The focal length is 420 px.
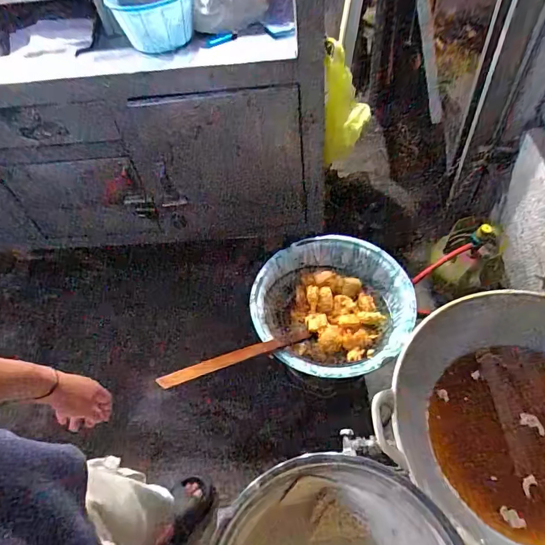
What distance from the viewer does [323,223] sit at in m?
1.765

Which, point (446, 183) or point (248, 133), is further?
point (446, 183)

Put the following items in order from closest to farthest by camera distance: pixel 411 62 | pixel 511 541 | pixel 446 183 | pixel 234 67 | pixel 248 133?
pixel 511 541 → pixel 234 67 → pixel 248 133 → pixel 446 183 → pixel 411 62

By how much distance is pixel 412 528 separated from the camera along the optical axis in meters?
0.597

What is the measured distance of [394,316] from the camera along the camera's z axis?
3.512 ft

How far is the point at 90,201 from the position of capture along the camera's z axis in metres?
1.312

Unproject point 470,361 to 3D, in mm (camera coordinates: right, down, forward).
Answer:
(410, 185, 867)

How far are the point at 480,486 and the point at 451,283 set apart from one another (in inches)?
32.06

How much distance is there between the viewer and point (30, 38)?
1.072 m

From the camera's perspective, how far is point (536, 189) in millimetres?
1348

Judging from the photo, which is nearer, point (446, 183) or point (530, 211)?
point (530, 211)

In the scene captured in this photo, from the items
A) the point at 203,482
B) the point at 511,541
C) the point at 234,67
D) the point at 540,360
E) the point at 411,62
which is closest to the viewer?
the point at 511,541

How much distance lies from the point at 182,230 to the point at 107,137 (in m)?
0.386

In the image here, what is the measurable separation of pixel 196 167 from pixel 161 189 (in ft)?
0.415

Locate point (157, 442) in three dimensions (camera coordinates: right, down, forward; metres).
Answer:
(-0.380, 0.558, 1.379)

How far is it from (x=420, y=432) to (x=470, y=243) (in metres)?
0.803

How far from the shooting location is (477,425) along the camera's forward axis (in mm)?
824

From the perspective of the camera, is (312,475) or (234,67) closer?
(312,475)

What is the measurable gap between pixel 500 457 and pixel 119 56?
1217 mm

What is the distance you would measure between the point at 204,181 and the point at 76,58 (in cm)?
45.1

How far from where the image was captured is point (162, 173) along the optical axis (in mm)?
1223

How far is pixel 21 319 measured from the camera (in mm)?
1562

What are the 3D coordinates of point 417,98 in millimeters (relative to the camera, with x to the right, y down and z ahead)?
(685, -819, 1973)
